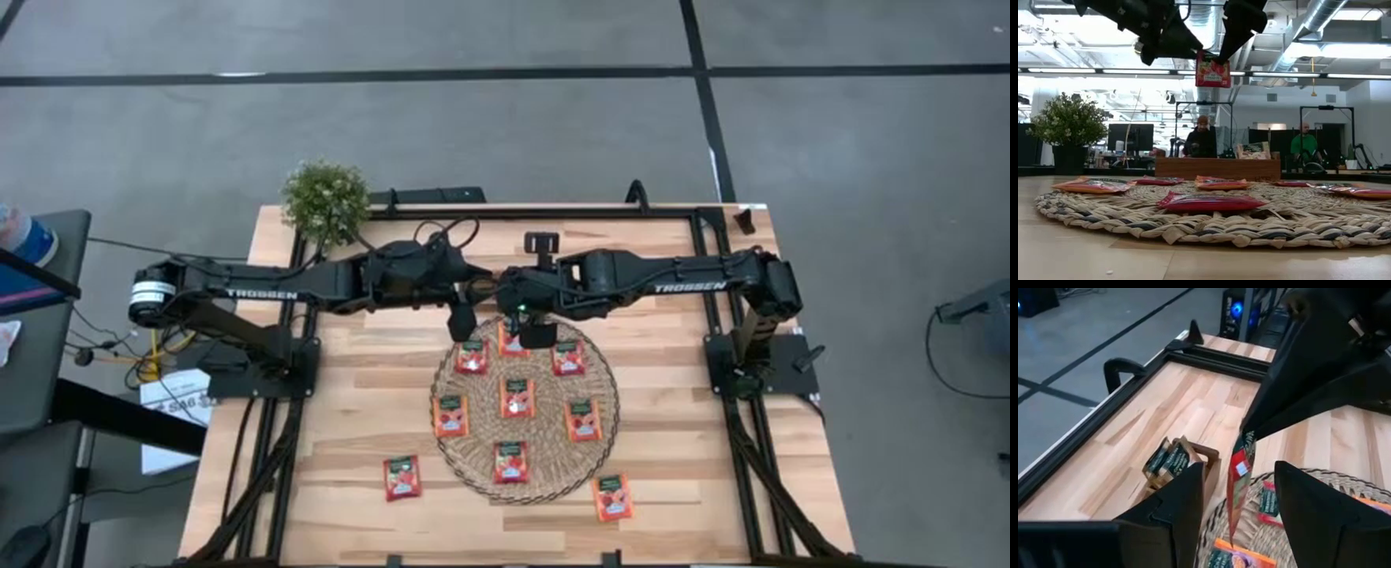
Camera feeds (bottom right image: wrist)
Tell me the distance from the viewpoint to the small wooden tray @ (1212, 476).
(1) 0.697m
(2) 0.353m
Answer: 2
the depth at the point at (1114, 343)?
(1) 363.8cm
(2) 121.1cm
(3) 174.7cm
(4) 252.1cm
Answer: 4
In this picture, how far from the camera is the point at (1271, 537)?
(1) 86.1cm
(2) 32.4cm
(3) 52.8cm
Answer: 2
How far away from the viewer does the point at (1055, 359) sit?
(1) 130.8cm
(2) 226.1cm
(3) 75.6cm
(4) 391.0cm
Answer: 2
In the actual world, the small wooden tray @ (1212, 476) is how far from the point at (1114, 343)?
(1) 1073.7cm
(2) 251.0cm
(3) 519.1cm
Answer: 2
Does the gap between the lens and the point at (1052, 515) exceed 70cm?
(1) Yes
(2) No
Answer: 2
